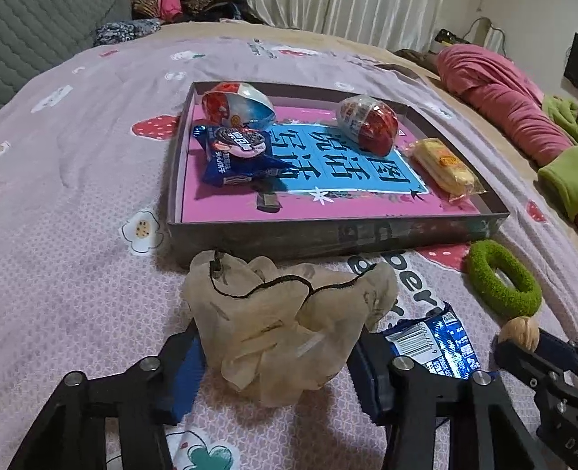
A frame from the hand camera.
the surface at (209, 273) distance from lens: 4 in
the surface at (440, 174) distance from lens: 10 in
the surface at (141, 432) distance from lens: 2 in
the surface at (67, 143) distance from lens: 8 in
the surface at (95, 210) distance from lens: 6 in
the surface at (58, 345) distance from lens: 4 in
